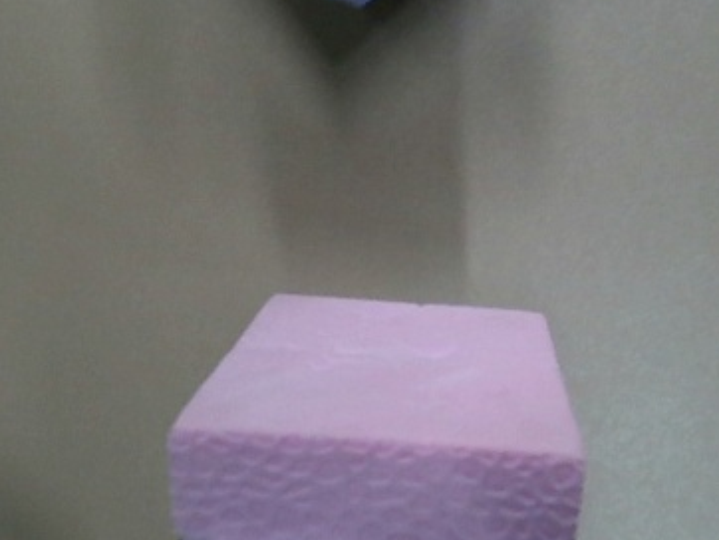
If you measured straight from the spot at pixel (275, 423) to the pink block at (374, 505) with a ruler, what would you get in meters?
Answer: 0.018 meters
Which one is deeper in the image, the spot at pixel (72, 344) or the pink block at (374, 505)?
Answer: the spot at pixel (72, 344)
Give an estimate of the distance between the spot at pixel (352, 255) and the spot at pixel (700, 304). Measure in meters.
Answer: 0.120 meters
What is the depth value of the spot at pixel (28, 30) in meters?
Answer: 0.270 meters
